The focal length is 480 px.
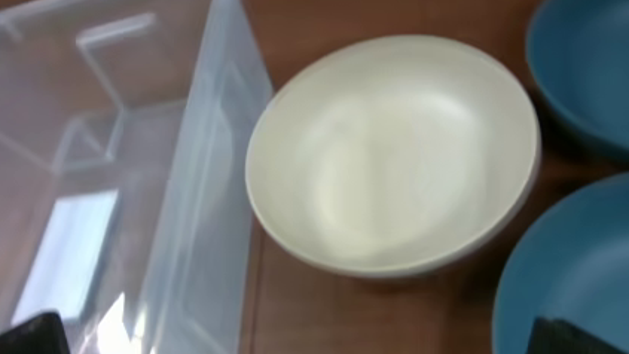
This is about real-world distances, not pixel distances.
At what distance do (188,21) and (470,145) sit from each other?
10.53 inches

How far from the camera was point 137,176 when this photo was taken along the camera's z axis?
0.46 m

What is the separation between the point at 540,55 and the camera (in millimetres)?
350

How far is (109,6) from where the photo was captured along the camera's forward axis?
0.42 meters

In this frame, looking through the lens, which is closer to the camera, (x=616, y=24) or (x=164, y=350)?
(x=164, y=350)

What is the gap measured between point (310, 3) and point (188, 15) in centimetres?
16.1

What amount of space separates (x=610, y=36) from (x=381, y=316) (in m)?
0.29

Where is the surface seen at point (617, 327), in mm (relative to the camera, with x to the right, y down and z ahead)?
(171, 85, 274)

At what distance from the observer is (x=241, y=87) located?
381 millimetres

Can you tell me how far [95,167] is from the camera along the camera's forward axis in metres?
0.48

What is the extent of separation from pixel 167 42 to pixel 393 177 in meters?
0.25

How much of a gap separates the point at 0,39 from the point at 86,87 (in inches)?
3.36

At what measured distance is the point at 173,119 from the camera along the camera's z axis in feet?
1.60

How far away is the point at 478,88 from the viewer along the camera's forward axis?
0.36 m

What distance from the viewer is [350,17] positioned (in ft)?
1.64

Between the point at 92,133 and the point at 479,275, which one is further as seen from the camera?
the point at 92,133

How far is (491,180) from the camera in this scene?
0.34m

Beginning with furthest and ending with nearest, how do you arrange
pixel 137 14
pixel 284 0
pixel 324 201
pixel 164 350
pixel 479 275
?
1. pixel 284 0
2. pixel 137 14
3. pixel 324 201
4. pixel 479 275
5. pixel 164 350

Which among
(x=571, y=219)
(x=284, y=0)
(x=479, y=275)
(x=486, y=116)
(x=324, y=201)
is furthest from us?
(x=284, y=0)

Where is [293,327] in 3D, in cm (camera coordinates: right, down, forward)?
(-1.4, 10.2, 33.0)

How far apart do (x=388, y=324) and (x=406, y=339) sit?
1.5 centimetres

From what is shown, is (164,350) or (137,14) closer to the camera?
(164,350)

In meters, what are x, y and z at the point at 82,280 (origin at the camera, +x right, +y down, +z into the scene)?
(-0.196, 0.087, 0.407)
